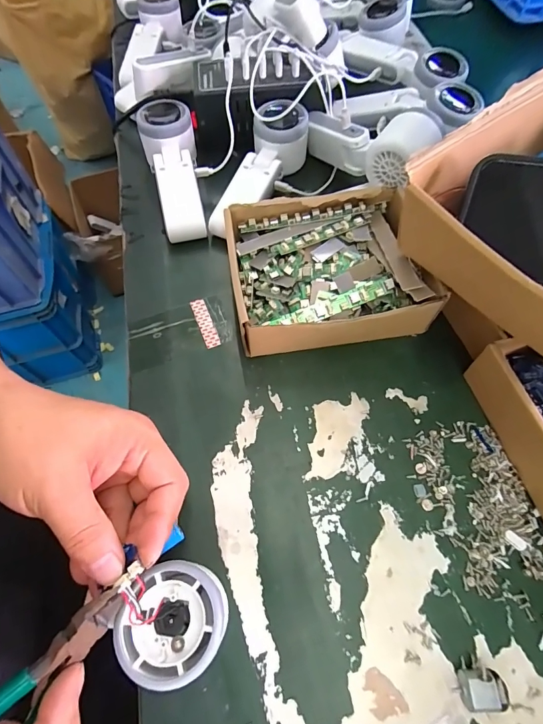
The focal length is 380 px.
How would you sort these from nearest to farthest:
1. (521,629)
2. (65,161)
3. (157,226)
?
(521,629)
(157,226)
(65,161)

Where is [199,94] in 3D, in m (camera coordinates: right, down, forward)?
(-0.078, -0.285, 0.414)

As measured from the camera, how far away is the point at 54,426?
19.8 centimetres

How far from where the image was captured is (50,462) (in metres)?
0.191

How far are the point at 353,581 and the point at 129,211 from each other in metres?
0.413

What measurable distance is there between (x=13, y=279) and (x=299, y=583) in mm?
874

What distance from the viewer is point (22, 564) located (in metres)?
0.280

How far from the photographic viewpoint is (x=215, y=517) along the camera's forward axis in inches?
10.83

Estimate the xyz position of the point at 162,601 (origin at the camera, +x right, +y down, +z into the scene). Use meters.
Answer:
(-0.063, 0.137, 0.214)

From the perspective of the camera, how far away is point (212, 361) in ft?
1.101

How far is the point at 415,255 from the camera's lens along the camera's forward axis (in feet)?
1.044

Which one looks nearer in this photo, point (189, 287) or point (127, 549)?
point (127, 549)

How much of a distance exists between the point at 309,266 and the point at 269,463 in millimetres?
173

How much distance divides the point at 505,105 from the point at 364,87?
0.786 ft

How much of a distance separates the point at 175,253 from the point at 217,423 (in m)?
0.198

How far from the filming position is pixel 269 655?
0.237m

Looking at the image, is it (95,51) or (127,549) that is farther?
(95,51)

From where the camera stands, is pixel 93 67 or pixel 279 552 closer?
pixel 279 552

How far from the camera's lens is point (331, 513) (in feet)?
0.910

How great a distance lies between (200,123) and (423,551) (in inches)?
18.89

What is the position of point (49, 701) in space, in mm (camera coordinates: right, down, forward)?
(-101, 154, 167)

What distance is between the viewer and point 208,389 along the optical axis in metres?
0.322

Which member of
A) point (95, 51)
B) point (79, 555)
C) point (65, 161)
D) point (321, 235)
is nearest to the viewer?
point (79, 555)
